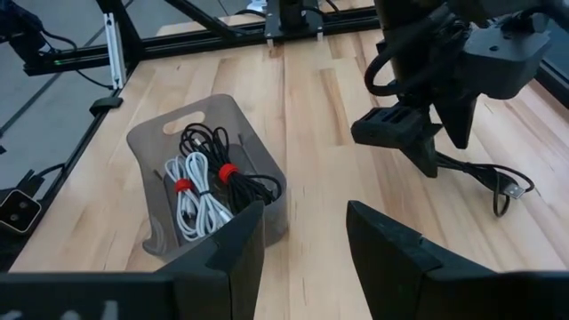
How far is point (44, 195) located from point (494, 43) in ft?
1.759

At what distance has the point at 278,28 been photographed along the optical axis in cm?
61.5

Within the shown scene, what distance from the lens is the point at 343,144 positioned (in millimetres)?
400

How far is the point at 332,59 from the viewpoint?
55.1 centimetres

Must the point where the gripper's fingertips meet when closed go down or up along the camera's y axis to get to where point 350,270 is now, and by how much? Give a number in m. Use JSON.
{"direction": "down", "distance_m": 0.088}

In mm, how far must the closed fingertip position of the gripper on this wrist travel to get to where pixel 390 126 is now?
157

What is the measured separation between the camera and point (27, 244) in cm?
35.5

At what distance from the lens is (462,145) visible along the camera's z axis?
0.323 metres

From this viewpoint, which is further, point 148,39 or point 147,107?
point 148,39

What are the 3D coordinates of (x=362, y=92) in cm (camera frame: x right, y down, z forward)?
(12.9, -11.5, 47.0)

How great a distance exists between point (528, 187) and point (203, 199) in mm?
364

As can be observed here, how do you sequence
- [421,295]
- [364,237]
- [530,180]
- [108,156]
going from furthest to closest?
[108,156] > [530,180] > [364,237] > [421,295]

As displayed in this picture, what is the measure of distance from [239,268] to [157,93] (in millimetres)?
556

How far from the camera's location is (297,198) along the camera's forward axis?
0.350 meters

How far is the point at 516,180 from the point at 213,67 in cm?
53.1

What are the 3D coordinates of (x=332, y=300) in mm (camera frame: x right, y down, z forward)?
(46, 128, 270)

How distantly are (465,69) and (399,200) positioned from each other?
6.05 inches

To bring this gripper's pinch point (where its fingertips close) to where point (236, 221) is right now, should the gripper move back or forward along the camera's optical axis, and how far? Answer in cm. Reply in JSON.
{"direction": "back", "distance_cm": 2.4}

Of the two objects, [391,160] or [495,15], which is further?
[391,160]

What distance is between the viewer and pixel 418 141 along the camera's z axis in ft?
0.876

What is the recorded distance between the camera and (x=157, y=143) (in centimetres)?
37.3

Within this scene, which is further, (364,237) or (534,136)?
(534,136)

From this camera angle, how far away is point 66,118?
21.11 inches

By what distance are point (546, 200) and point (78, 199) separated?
570mm

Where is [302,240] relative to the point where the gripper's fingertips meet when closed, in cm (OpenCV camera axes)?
(1.1, 6.5, 20.4)

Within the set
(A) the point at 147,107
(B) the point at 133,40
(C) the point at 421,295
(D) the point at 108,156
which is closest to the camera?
(C) the point at 421,295

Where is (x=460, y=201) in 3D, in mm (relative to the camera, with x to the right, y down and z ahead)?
(198, 42, 319)
